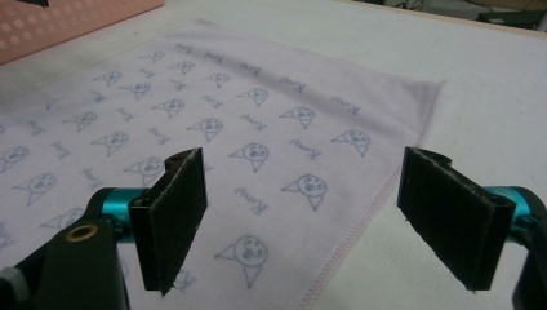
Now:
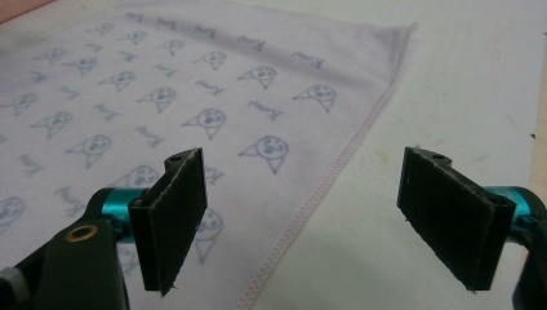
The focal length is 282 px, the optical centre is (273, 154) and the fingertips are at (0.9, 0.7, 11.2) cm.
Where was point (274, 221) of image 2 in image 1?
[314, 255]
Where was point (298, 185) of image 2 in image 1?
[336, 223]
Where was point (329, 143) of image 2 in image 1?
[364, 187]
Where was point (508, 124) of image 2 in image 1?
[531, 184]
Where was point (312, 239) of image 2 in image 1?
[350, 276]
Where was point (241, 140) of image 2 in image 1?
[284, 175]
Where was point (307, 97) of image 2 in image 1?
[344, 141]
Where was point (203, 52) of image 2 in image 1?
[247, 87]
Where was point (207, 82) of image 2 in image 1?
[251, 116]
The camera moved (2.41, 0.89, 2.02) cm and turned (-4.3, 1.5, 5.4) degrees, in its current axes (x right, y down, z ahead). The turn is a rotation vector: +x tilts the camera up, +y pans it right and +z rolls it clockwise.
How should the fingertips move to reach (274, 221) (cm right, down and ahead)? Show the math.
Same point in image 1: (314, 255)
Lens distortion: small
Corrected for the turn = (314, 255) rotated by (4.3, -1.5, -5.4) degrees = (314, 228)
Shift in x = 314 − 274 = 40 px
Pixels from centre = 314 − 273 = 41 px
Depth = (focal length × move right − pixels from centre × move ahead) / shift = (282 × 2.41 − 41 × 2.02) / 40 = (679.62 − 82.82) / 40 = 596.8 / 40 = 14.9 cm
Right of the camera = (x − centre x) × depth / focal length = (274 − 273) × 14.9 / 282 = 0.1 cm
Down from the camera = (y − centre y) × depth / focal length = (221 − 154) × 14.9 / 282 = 3.5 cm
Offset = (right, down, depth) − fingertips = (0.1, 3.5, 14.9) − (0.9, 0.7, 11.2) = (-0.8, 2.8, 3.7) cm
Would the fingertips close on that exact spot? no
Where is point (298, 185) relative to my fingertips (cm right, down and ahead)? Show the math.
Same point in image 1: (336, 223)
Lens distortion: small
Corrected for the turn = (336, 223) rotated by (4.3, -1.5, -5.4) degrees = (333, 195)
Shift in x = 333 − 298 = 35 px
Pixels from centre = 333 − 273 = 60 px
Depth = (focal length × move right − pixels from centre × move ahead) / shift = (282 × 2.41 − 60 × 2.02) / 35 = (679.62 − 121.2) / 35 = 558.42 / 35 = 16.0 cm
Right of the camera = (x − centre x) × depth / focal length = (298 − 273) × 16.0 / 282 = 1.4 cm
Down from the camera = (y − centre y) × depth / focal length = (185 − 154) × 16.0 / 282 = 1.8 cm
Offset = (right, down, depth) − fingertips = (1.4, 1.8, 16.0) − (0.9, 0.7, 11.2) = (0.5, 1.1, 4.8) cm
Would the fingertips close on that exact spot? no
